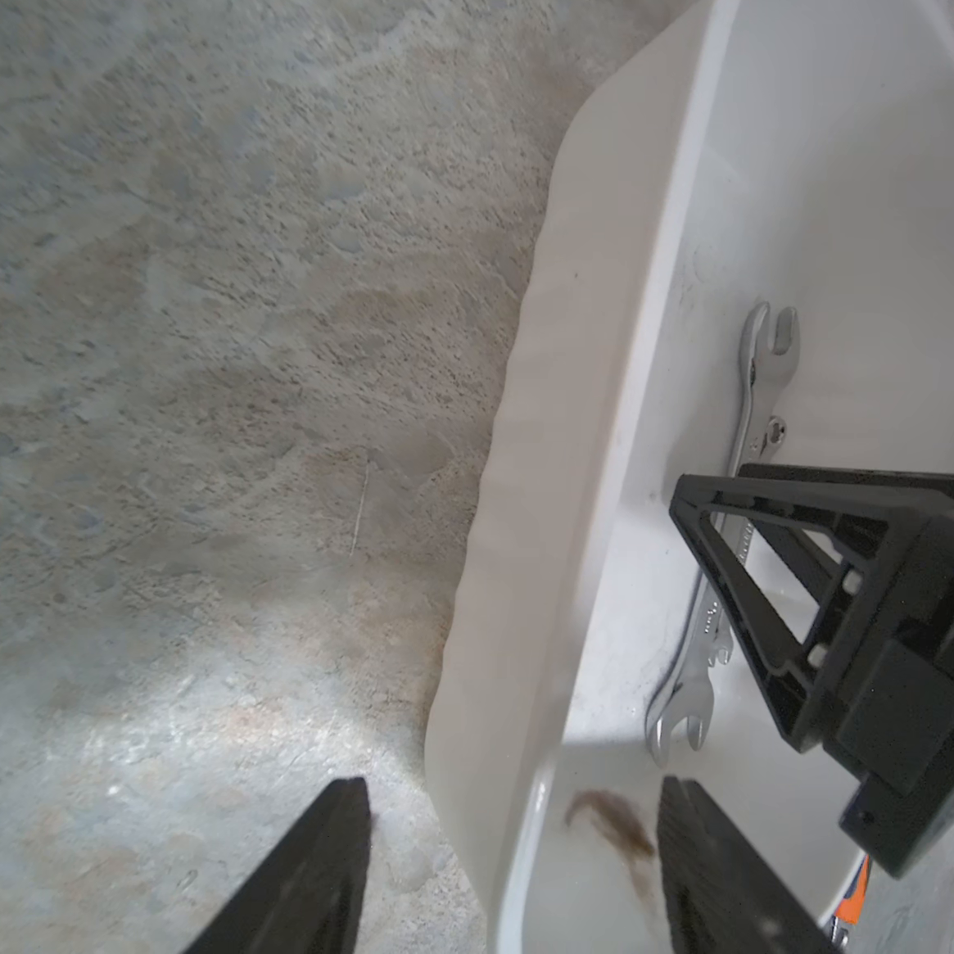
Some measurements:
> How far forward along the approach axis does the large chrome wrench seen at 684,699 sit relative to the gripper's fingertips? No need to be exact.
9 centimeters
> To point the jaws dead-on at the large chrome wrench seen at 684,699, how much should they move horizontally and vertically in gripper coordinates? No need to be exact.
6 centimeters to the right; 8 centimeters down
